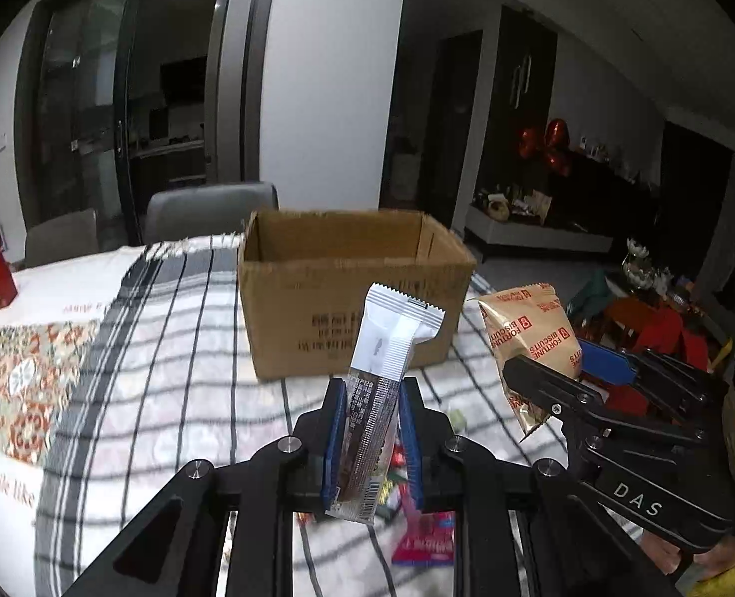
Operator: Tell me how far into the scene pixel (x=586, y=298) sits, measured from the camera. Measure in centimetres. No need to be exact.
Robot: 52
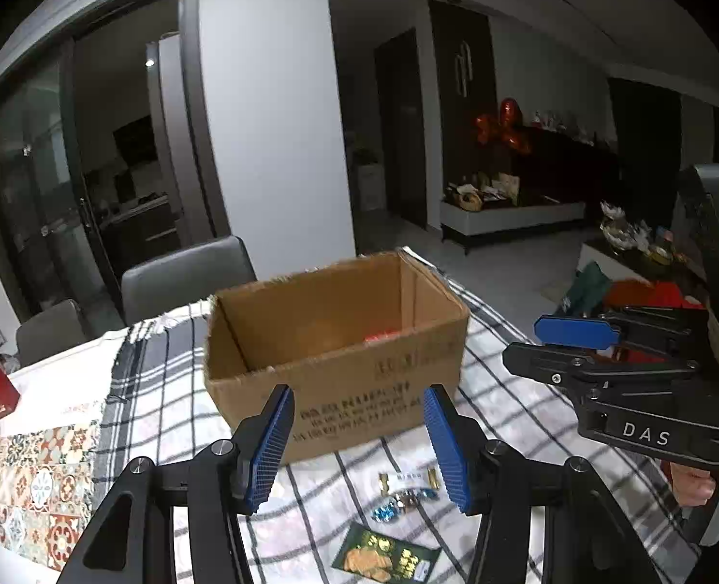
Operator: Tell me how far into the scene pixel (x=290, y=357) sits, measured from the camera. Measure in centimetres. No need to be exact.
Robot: 38
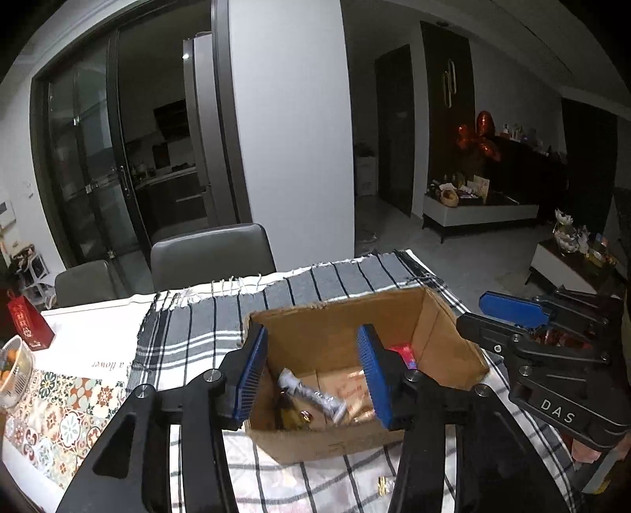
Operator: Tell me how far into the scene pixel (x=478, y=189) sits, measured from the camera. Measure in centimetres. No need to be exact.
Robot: 201
